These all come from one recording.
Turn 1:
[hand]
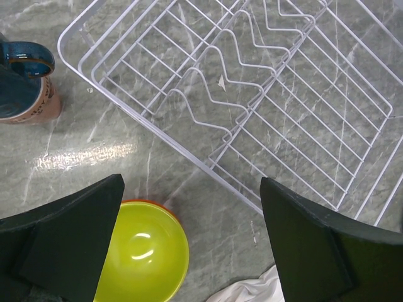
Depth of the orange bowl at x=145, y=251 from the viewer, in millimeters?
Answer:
Maybe 288 mm.
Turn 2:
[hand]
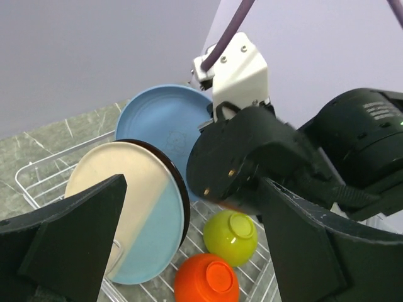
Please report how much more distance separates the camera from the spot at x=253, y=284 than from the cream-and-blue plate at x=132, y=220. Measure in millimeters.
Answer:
113 mm behind.
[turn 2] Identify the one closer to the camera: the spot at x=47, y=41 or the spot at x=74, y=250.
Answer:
That's the spot at x=74, y=250.
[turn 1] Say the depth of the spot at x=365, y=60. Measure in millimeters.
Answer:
Maybe 413 mm.
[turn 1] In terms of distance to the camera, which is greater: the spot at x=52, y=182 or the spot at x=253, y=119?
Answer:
The spot at x=253, y=119 is more distant.
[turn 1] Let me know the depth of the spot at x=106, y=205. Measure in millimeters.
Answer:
124 mm, roughly.
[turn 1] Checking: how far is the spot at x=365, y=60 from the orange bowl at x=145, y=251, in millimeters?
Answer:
Roughly 456 mm.
